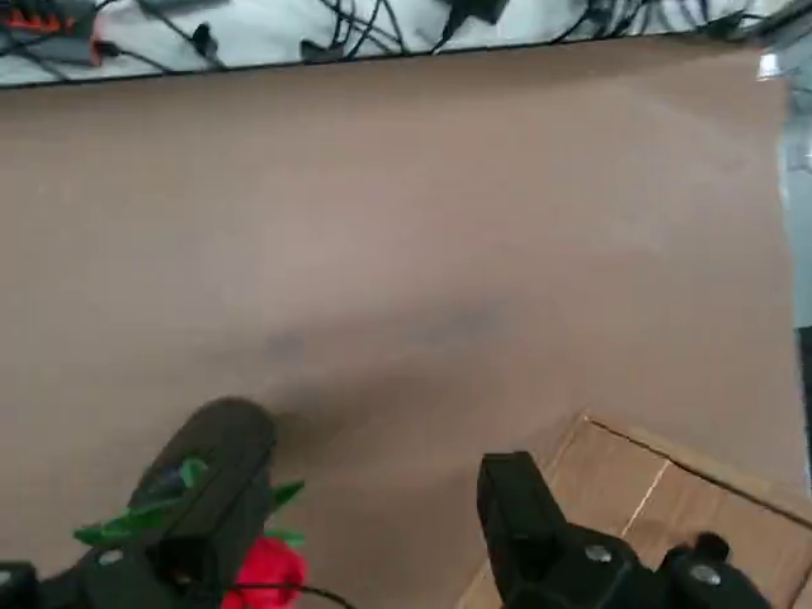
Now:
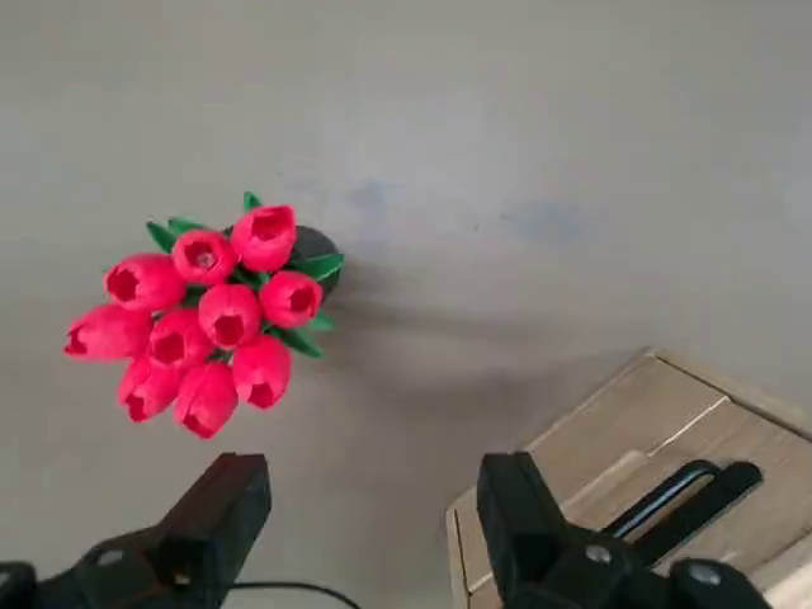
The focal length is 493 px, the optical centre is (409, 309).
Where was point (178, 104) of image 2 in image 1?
[47, 303]
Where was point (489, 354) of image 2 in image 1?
[442, 464]
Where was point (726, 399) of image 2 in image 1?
[669, 462]
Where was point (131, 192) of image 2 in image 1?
[8, 411]
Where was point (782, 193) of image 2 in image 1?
[648, 248]
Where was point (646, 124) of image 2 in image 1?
[525, 217]
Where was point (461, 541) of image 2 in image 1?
out of view
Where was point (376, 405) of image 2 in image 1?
[344, 550]
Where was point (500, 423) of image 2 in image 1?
[470, 525]
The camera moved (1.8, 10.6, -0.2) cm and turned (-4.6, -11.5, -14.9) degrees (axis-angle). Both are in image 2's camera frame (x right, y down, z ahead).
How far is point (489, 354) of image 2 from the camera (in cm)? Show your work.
In image 1: (442, 464)
Lens distortion: small
Corrected for the turn = (442, 464) rotated by (4.6, 11.5, 14.9) degrees = (504, 441)
Parallax in y = 441 - 354 = 87 px
Pixels from centre = 441 - 309 = 132 px
Depth = (focal length · move down - pixels from centre · move ahead) / parallax = (493 · 10.6 - 132 · (-0.2)) / 87 = (5225.8 - (-26.4)) / 87 = 5252.2 / 87 = 60.4 cm
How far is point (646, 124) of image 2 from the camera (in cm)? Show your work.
In image 1: (525, 217)
Lens distortion: small
Corrected for the turn = (525, 217) rotated by (4.6, 11.5, 14.9) degrees = (666, 217)
Parallax in y = 217 - 124 = 93 px
Pixels from centre = 217 - 309 = -92 px
Depth = (focal length · move down - pixels from centre · move ahead) / parallax = (493 · 10.6 - (-92) · (-0.2)) / 93 = (5225.8 - 18.4) / 93 = 5207.4 / 93 = 56.0 cm
